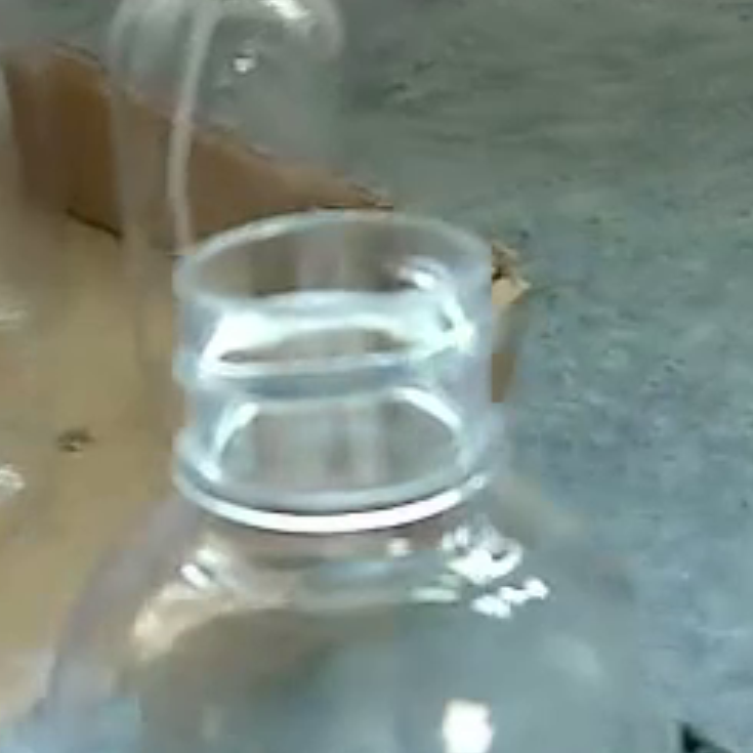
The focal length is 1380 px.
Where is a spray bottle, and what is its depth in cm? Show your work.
Location: (228, 41)
Edges: (118, 106), (336, 106)
Apparent size = 336 - 118 = 218 px
Physical size: about 3.8 cm
Depth = focal length * physical size / apparent size = 1380 * 3.8 / 218 = 24.1 cm
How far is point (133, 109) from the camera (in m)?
0.245
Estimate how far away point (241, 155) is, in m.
0.240
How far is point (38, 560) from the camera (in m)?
0.276
